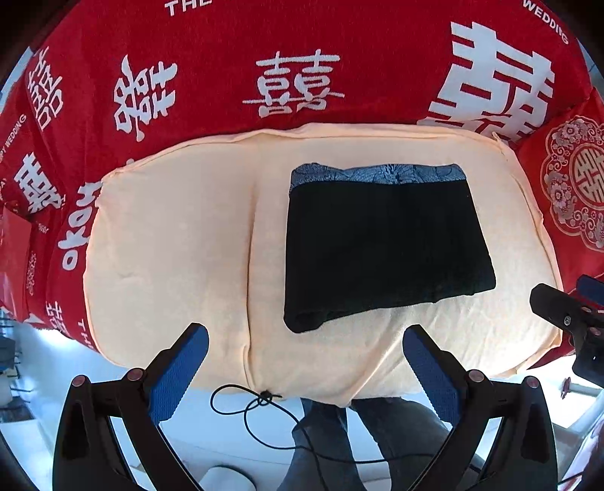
<question>checking depth order, the spot at pixel (197, 165) or the spot at pixel (321, 190) nearer the camera?</question>
<answer>That would be the spot at pixel (321, 190).</answer>
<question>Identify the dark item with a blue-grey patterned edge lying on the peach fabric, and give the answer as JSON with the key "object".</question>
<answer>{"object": "folded black cloth or garment"}</answer>
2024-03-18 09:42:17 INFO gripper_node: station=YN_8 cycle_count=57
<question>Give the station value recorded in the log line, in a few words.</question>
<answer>YN_8</answer>
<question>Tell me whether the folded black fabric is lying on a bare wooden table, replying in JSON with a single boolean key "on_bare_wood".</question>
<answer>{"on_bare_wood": false}</answer>
<question>How far back from the lens is the spot at pixel (438, 332)? Roughly is fine.</question>
<answer>30 centimeters or so.</answer>
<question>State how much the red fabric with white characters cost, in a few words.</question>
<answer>Can't tell from the photo.</answer>
<question>what is distance between the spot located at (385, 242) and the spot at pixel (148, 226)
Roughly is fine.</question>
<answer>My estimate is 45 centimeters.</answer>
<question>How much distance separates the camera from the spot located at (385, 242)? Roughly is fine.</question>
<answer>Depth: 26 centimeters.</answer>
